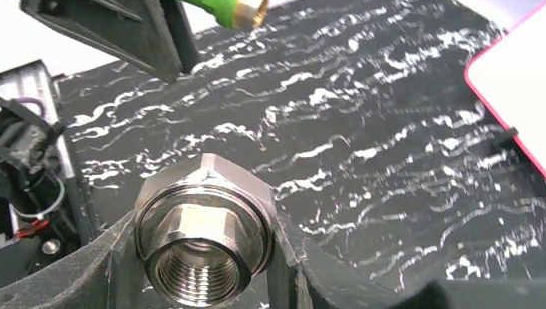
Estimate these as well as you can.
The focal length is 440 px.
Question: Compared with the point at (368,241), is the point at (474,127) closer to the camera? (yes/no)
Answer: No

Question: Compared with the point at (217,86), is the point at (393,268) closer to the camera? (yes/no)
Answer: Yes

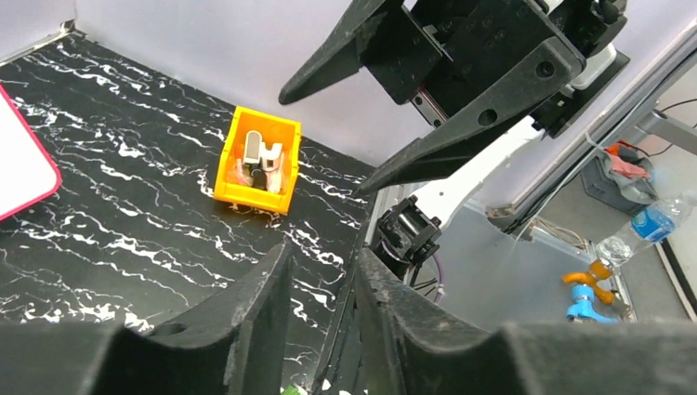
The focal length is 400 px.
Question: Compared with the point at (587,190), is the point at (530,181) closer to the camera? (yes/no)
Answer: Yes

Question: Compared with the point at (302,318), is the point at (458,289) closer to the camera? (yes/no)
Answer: No

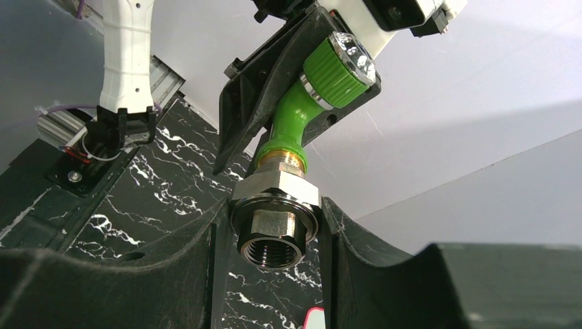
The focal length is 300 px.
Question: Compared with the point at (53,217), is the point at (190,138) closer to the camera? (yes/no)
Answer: No

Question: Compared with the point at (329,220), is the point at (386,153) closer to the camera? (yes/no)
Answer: No

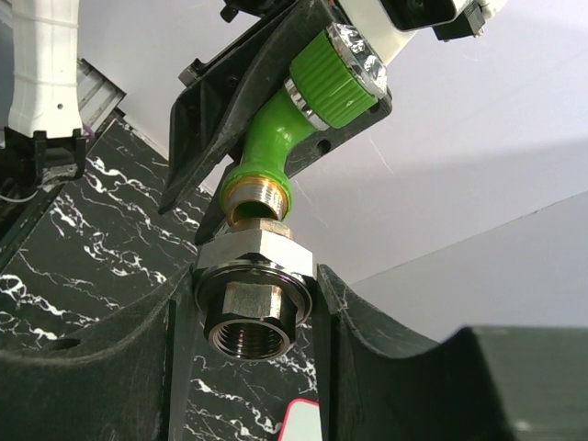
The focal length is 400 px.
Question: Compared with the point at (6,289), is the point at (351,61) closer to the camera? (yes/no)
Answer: Yes

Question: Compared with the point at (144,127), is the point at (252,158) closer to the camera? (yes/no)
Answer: Yes

